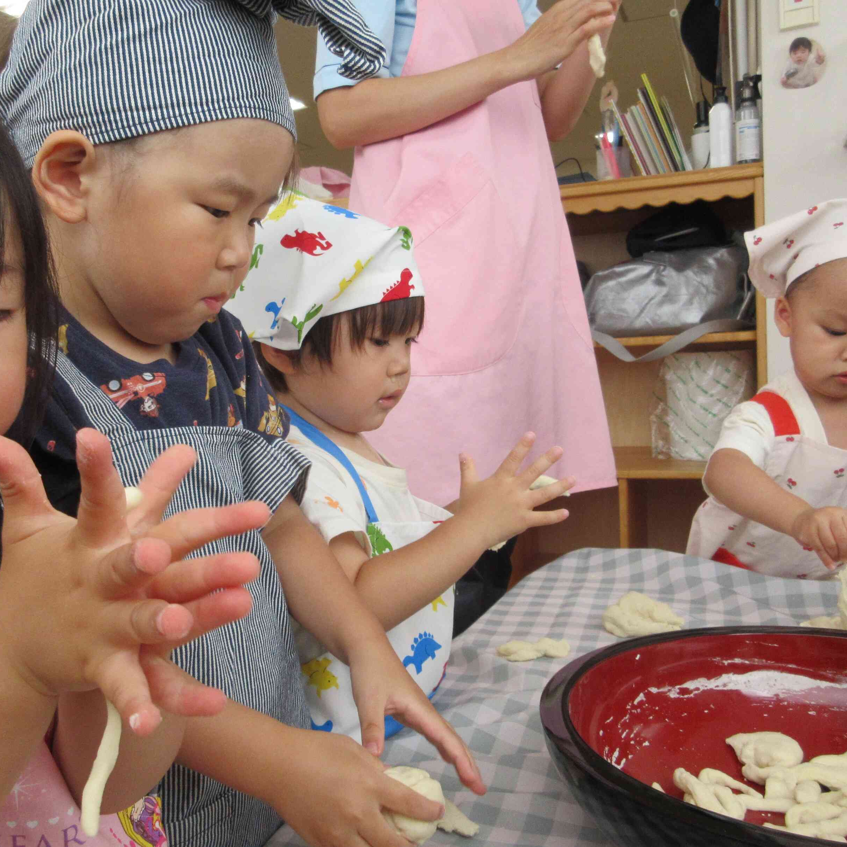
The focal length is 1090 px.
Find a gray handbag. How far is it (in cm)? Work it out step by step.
Pixel: (671, 299)
Endpoints: (588, 315), (749, 282)
Apparent size = √((749 − 588)² + (315 − 282)²) = 164 px
Physical size ≈ 33.0 cm
Depth = focal length × physical size ÷ apparent size = 1090 × 33.0 ÷ 164 = 219.3 cm
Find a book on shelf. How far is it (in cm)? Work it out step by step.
Pixel: (653, 133)
Endpoints: (642, 74), (671, 173)
Apparent size = √((671 − 642)² + (173 − 74)²) = 103 px
Physical size ≈ 20.7 cm
Depth = focal length × physical size ÷ apparent size = 1090 × 20.7 ÷ 103 = 219.1 cm
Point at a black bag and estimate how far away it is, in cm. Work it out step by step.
Pixel: (677, 230)
Endpoints: (628, 239), (724, 222)
Apparent size = √((724 − 628)² + (239 − 222)²) = 97 px
Physical size ≈ 19.9 cm
Depth = focal length × physical size ÷ apparent size = 1090 × 19.9 ÷ 97 = 223.6 cm
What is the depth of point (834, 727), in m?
0.94
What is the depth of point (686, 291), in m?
2.18
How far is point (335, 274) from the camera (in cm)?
119.1
